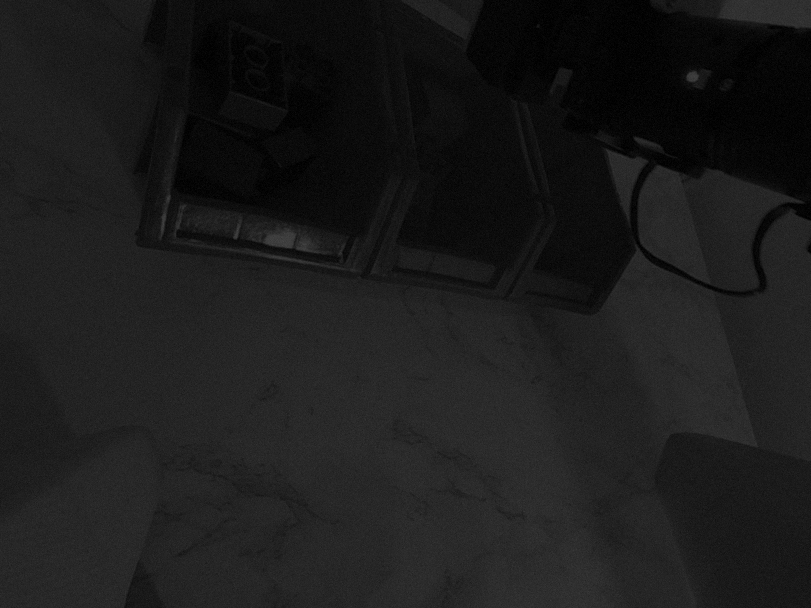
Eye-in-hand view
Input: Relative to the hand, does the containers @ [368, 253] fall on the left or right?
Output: left
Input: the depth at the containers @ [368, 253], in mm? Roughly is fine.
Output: 283
